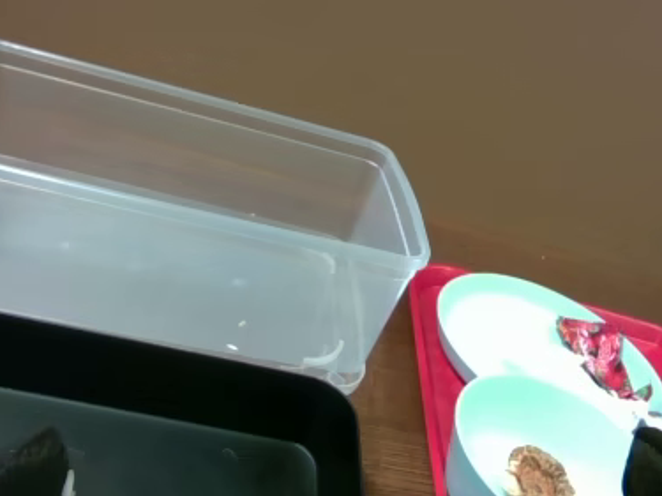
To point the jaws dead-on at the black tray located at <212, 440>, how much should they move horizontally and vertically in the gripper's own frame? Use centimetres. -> The gripper should go 7.2 centimetres left and 14.5 centimetres down.
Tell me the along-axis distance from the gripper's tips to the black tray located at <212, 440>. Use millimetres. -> 153 millimetres.
